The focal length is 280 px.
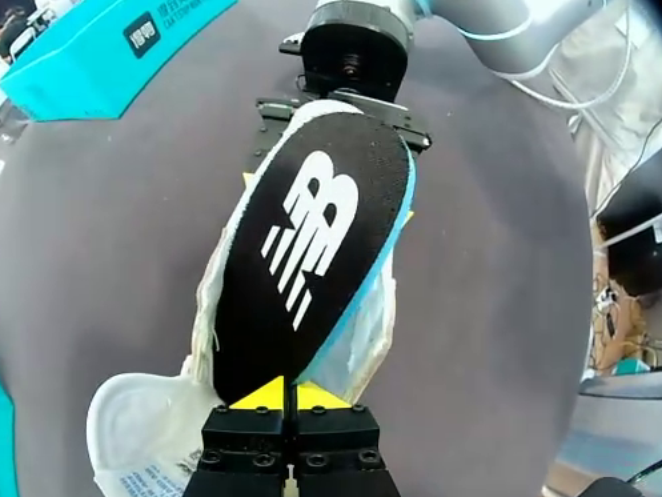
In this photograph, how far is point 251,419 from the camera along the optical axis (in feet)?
0.242

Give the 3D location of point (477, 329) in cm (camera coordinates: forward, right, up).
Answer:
(21.5, 13.0, -6.7)

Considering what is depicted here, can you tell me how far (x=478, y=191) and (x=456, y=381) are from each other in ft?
0.597

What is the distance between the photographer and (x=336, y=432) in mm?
68

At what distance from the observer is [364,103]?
0.186 metres

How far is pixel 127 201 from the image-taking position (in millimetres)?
227

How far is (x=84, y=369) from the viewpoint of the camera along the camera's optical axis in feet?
0.564

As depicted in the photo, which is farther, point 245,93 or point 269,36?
point 269,36

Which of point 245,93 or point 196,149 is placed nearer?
point 196,149

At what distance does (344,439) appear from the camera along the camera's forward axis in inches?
2.64

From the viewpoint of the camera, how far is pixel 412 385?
19.8cm

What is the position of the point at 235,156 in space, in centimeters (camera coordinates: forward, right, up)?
(24.8, -8.9, 8.9)

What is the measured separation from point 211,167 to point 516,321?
325 millimetres

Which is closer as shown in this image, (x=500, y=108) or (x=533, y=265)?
(x=533, y=265)

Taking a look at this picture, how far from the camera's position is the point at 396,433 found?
18.5 cm

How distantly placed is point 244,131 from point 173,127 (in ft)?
0.286

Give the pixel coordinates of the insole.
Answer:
(308,237)

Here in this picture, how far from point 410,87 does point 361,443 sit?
0.354 metres
